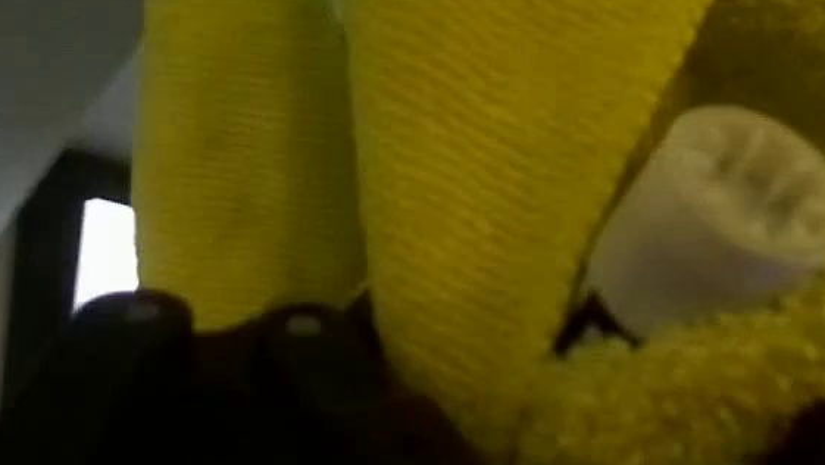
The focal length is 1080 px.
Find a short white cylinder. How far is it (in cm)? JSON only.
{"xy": [716, 218], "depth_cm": 11.3}
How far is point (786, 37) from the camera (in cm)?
13.5
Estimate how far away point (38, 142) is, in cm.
40.7
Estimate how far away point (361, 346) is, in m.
0.122
